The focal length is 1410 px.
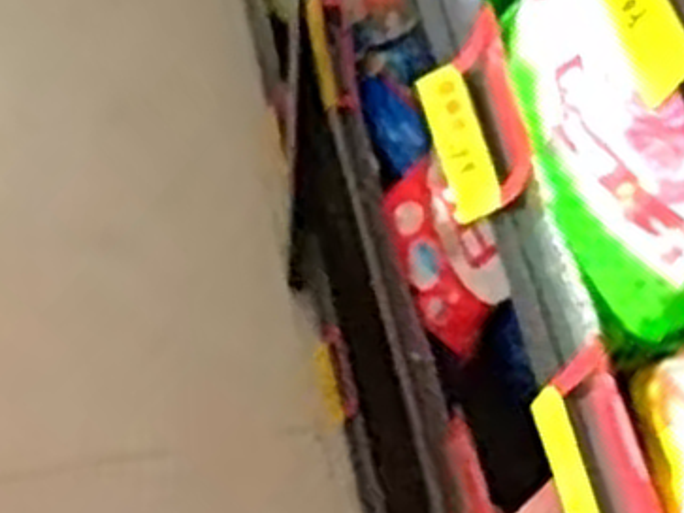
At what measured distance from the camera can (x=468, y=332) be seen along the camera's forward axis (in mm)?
1113

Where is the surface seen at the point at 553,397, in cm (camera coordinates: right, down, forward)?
(10.7, 7.1, 72.0)

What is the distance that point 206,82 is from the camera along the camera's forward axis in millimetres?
2459

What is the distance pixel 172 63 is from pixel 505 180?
175.0 centimetres

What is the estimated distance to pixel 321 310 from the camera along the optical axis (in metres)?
1.61

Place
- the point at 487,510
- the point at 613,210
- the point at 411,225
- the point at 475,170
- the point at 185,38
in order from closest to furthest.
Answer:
the point at 613,210, the point at 475,170, the point at 487,510, the point at 411,225, the point at 185,38

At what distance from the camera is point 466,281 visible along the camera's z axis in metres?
1.11

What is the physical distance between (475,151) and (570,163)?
0.368ft

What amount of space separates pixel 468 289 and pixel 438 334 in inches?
1.90

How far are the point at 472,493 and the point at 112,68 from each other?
157.7cm

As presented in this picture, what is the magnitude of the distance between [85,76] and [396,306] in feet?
4.42

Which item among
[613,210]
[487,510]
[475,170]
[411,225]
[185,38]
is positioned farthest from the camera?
[185,38]

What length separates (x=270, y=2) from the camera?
1.80 m

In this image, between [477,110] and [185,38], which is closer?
[477,110]

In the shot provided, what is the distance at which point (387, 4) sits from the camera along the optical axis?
127.3 centimetres

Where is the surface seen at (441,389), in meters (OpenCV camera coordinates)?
(0.079, 0.106, 1.124)

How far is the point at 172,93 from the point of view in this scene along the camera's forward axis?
2.45 meters

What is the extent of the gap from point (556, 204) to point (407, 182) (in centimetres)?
46.2

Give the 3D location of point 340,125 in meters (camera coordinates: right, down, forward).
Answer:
(-0.002, -0.118, 1.271)

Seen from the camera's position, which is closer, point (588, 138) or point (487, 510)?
point (588, 138)

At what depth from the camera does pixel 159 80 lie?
2.44 m

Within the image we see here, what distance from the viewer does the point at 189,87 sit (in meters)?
2.44

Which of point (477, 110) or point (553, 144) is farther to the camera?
point (477, 110)
